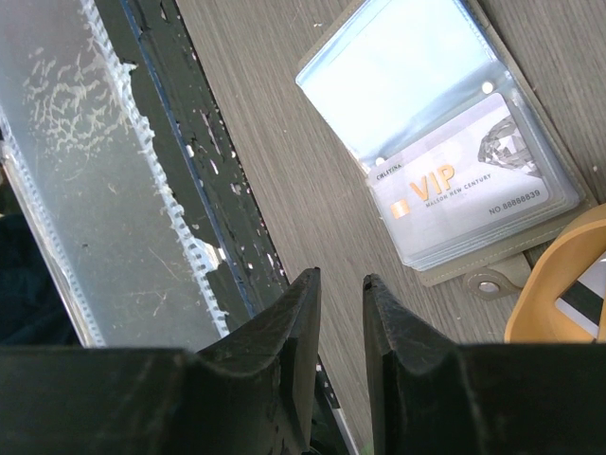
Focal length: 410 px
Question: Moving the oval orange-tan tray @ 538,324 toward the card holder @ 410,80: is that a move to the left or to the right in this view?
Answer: Left.

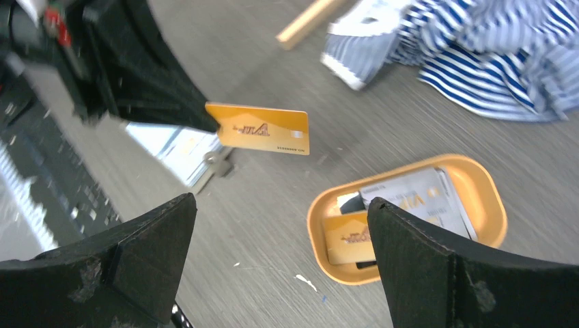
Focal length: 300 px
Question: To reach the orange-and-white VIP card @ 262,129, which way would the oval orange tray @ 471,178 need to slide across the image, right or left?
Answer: Left.

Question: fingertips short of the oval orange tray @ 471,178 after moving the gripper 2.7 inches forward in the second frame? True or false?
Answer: True.

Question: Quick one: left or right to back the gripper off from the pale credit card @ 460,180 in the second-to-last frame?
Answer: Left.

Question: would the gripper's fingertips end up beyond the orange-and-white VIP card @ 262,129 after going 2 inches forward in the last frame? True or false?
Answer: False.

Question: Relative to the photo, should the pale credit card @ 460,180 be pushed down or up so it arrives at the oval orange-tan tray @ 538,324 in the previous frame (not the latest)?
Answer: Down.

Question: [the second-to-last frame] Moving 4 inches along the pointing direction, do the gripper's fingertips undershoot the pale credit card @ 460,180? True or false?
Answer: False.

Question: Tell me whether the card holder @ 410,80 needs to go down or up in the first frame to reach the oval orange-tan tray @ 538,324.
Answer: Down.

